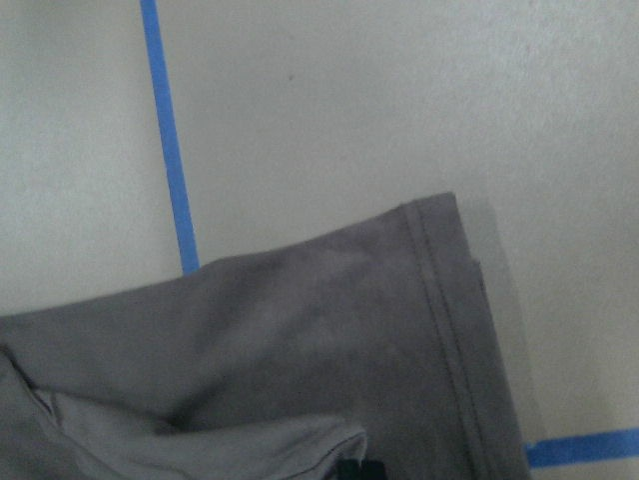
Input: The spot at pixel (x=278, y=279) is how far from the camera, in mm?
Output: 216 mm from the camera.
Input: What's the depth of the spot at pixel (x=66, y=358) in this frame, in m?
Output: Around 0.248 m.
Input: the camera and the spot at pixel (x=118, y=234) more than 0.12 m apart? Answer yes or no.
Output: Yes
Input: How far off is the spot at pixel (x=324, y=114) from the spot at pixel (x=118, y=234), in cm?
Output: roughly 12.9 cm
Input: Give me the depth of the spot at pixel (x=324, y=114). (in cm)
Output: 22.3 cm from the camera.
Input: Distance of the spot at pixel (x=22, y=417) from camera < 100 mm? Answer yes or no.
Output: No
